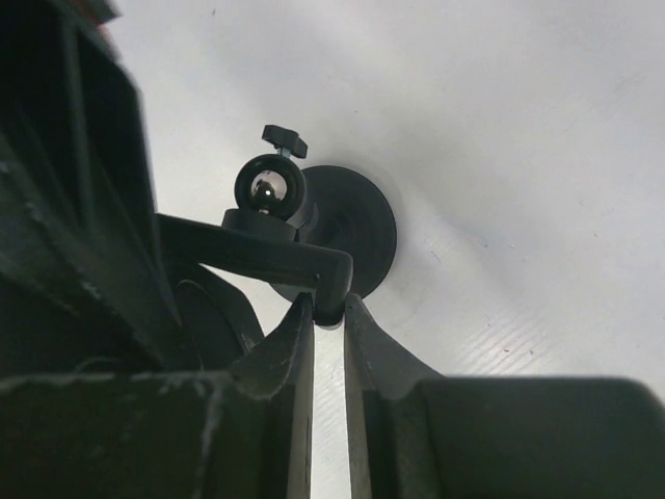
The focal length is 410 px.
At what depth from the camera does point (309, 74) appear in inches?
13.47

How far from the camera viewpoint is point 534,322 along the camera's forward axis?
0.29 metres

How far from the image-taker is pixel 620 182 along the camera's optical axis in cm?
27.5

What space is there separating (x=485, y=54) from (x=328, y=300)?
0.877ft

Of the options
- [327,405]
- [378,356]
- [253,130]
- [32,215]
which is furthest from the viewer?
[253,130]

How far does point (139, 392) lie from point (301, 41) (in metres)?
0.37

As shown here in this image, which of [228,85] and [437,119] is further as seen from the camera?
[228,85]

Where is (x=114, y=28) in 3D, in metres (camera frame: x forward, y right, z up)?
(0.403, -0.220, 0.227)

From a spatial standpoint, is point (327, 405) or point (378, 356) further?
point (327, 405)

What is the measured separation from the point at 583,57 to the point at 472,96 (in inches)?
3.05

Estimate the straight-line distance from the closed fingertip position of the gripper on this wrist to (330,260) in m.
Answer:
0.03

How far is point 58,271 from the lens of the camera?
71mm

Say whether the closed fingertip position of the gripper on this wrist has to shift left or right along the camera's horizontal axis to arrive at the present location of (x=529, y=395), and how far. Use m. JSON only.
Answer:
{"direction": "right", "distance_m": 0.017}

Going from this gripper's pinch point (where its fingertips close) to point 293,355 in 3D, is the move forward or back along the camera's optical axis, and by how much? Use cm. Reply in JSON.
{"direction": "back", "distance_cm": 6.0}

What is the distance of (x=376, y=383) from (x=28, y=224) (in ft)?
0.21

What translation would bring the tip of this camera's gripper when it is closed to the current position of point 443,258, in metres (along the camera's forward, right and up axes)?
(0.158, 0.084, 0.015)

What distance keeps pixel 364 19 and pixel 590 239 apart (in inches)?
9.61

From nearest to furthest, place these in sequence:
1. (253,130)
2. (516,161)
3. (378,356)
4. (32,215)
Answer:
(32,215)
(378,356)
(516,161)
(253,130)

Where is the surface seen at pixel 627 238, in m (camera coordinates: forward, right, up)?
(0.273, 0.200, 0.011)

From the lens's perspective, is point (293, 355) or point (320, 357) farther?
point (320, 357)

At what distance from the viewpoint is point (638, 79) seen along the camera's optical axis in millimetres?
274

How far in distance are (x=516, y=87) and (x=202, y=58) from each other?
0.27 meters

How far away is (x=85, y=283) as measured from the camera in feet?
0.24

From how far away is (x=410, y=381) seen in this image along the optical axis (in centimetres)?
7.3

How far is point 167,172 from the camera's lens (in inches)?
14.91

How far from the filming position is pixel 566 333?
282mm

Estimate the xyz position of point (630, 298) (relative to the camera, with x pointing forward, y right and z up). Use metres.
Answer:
(0.272, 0.201, -0.030)
